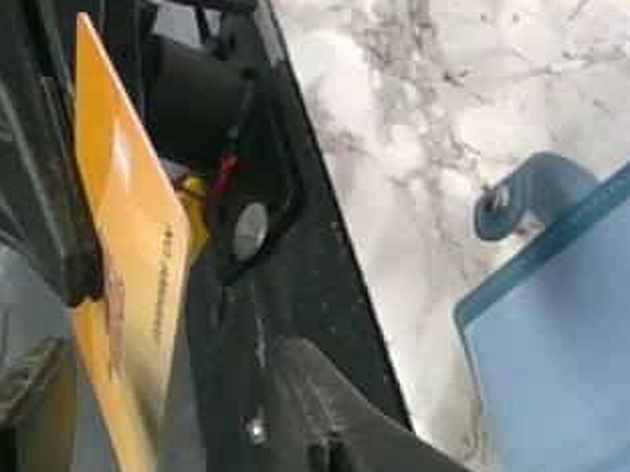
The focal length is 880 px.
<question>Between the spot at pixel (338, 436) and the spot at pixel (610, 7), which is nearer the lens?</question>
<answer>the spot at pixel (338, 436)</answer>
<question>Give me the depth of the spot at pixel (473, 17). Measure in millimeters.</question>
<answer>348 mm</answer>
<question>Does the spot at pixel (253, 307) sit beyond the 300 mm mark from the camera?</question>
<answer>yes</answer>
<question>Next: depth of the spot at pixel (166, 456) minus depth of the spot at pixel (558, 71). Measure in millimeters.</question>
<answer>148 mm</answer>
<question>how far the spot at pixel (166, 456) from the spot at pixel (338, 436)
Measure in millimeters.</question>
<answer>372 mm</answer>
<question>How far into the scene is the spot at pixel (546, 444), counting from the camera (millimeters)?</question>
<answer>249 mm</answer>
